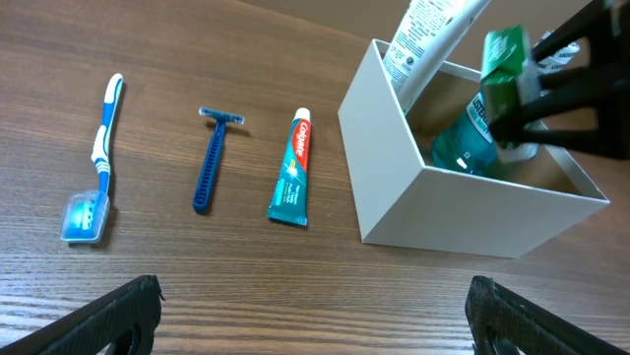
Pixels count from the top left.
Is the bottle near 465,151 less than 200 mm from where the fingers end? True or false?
false

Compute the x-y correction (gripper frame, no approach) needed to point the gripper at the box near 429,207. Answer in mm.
89 to the right, 58 down

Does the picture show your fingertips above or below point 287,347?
above

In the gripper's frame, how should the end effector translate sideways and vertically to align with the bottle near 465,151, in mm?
166 to the right, 57 down

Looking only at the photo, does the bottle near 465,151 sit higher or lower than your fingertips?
higher

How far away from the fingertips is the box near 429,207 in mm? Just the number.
178

